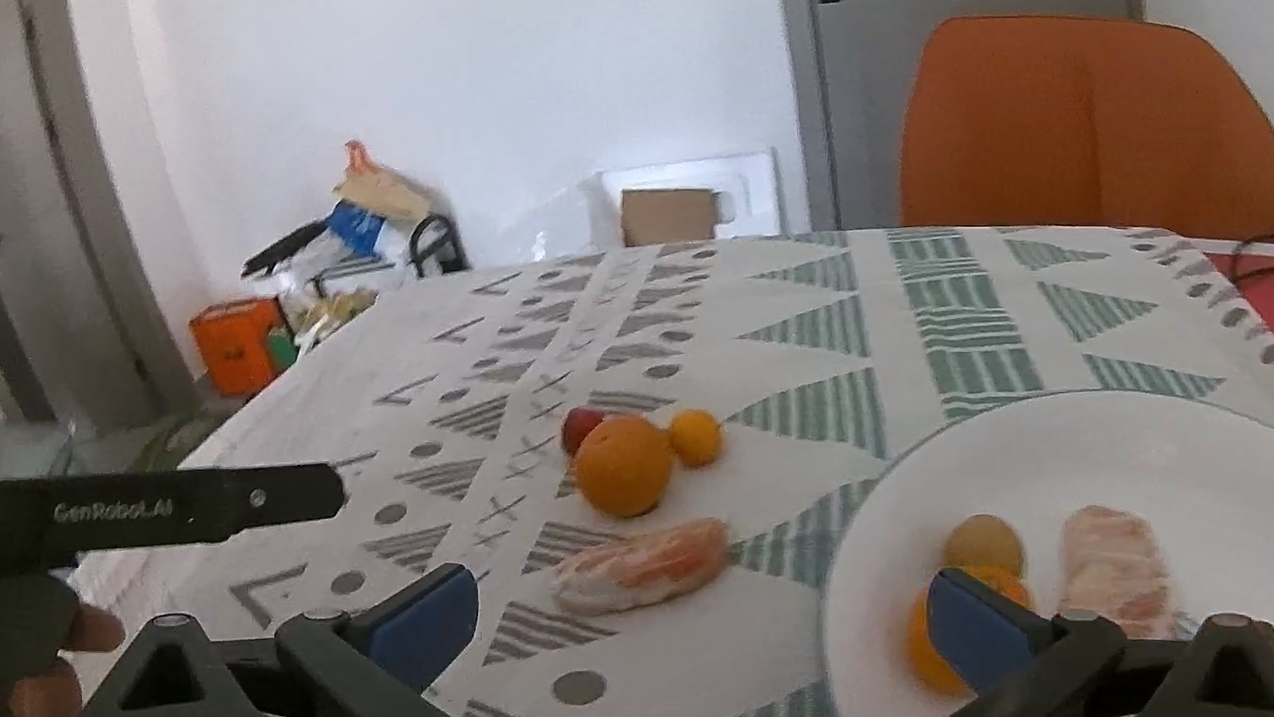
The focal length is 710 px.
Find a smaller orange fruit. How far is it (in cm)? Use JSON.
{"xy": [696, 437], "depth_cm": 30.8}
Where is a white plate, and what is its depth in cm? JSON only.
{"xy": [1262, 526], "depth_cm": 19.2}
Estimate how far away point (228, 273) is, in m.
2.171
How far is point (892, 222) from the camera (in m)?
1.688
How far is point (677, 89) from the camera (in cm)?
162.0
